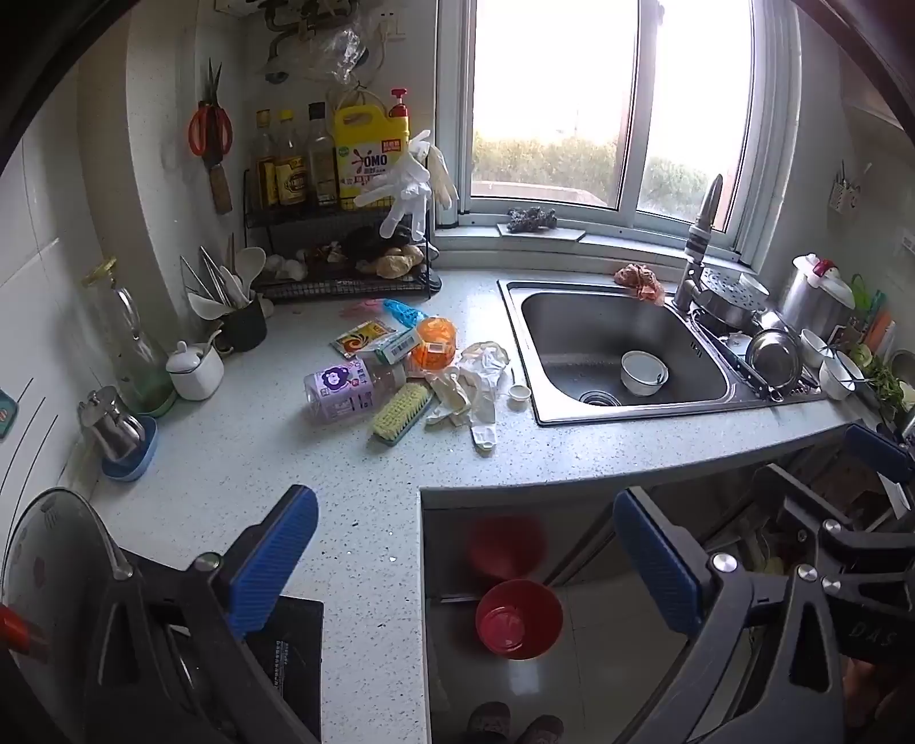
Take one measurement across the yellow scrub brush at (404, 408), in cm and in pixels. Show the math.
Real size ≈ 9.2 cm
Opposite edges: (376, 440), (425, 386)
Apparent size = sqrt((425 - 376)^2 + (440 - 386)^2) = 73 px
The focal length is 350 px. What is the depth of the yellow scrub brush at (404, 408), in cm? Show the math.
Depth = focal length * real size / apparent size = 350 * 9.2 / 73 = 44.1 cm
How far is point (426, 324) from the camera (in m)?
0.465
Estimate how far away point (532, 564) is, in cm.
65.9
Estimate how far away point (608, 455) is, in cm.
39.5
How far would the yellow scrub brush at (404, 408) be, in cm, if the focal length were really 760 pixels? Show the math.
Depth = focal length * real size / apparent size = 760 * 9.2 / 73 = 95.8 cm
